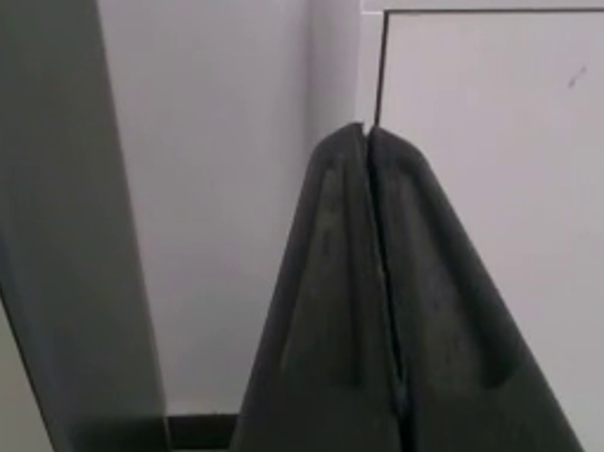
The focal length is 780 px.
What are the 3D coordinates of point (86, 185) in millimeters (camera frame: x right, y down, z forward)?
(-141, -27, 508)

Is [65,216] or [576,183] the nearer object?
[576,183]

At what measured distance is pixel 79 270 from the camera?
1.606ft

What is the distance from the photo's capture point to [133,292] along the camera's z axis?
26.39 inches

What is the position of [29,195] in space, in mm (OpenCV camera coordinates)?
(-136, -16, 386)

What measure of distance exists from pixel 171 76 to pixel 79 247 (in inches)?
6.10

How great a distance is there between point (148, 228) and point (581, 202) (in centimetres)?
41.7

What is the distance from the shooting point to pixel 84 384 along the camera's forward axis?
19.55 inches

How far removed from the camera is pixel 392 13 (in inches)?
11.06

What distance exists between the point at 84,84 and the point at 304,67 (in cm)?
16.1

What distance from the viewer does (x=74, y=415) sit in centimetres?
47.6

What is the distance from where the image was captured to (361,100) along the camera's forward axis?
302mm

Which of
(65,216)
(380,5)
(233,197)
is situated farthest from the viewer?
(233,197)

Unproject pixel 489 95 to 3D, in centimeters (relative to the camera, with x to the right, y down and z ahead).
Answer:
(7.4, -5.2, 30.3)

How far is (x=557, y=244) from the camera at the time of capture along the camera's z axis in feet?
1.167

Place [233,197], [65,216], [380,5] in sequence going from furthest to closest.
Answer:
[233,197], [65,216], [380,5]

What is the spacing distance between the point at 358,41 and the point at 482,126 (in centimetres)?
6.3

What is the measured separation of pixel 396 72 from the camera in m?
0.294

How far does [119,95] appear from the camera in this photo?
1.903 ft

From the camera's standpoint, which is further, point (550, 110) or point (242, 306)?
point (242, 306)

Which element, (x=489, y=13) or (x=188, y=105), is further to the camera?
(x=188, y=105)

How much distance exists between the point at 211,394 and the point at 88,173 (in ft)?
1.287

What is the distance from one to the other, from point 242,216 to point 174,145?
9.2cm
